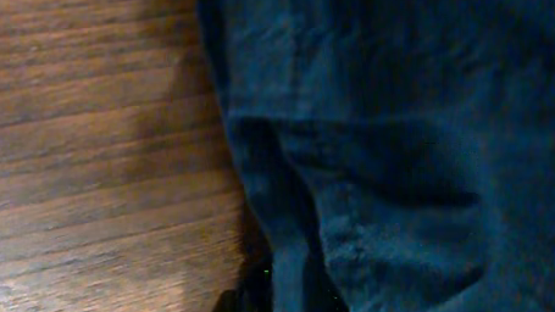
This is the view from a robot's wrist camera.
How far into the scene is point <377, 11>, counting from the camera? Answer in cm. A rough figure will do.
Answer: 10 centimetres.
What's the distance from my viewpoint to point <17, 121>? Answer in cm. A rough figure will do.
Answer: Point <17, 121> sits about 8 centimetres away.
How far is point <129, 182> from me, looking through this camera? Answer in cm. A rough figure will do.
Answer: The camera is 9 centimetres from point <129, 182>.
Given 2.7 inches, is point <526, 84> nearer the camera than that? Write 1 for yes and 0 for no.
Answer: 0
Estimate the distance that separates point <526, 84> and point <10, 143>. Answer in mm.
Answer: Somewhere around 136 millimetres.
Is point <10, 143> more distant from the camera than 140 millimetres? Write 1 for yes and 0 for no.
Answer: 0
